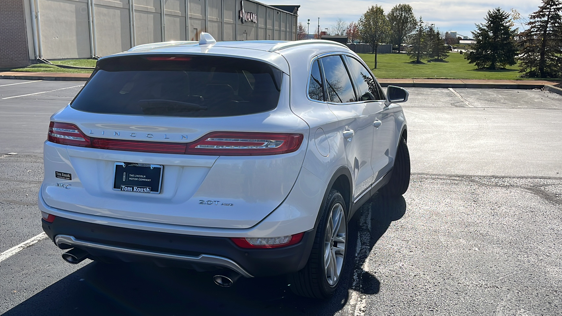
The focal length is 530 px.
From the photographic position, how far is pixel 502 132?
433 inches

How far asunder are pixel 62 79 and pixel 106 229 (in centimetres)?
2266

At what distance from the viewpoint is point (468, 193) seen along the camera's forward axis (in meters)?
6.44

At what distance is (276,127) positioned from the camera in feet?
9.80

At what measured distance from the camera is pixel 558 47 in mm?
24672

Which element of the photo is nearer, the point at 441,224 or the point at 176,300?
the point at 176,300

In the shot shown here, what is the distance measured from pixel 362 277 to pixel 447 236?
1.30 meters

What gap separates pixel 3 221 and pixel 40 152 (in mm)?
3514

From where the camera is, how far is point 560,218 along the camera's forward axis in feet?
18.0

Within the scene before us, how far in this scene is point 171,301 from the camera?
3614mm

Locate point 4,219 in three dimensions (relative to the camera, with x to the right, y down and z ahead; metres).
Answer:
(-2.73, 0.60, 5.23)

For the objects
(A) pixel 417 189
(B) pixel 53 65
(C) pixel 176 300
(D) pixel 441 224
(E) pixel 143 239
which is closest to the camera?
(E) pixel 143 239

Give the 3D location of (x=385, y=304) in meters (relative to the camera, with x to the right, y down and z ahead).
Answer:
(0.71, 1.00, 3.59)

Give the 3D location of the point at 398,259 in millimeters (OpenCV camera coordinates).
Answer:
(980, 846, 4395)

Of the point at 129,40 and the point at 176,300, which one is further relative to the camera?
the point at 129,40

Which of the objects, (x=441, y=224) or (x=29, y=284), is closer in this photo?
(x=29, y=284)

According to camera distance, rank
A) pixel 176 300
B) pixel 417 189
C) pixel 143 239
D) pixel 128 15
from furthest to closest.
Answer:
pixel 128 15 > pixel 417 189 > pixel 176 300 > pixel 143 239

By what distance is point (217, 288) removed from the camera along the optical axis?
3824 mm

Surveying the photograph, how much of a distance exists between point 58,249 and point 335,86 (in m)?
2.67

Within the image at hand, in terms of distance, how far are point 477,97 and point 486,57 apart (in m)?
17.4

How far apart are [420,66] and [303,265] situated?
122 feet

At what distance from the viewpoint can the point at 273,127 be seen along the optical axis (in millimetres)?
2985

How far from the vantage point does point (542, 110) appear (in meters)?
14.8
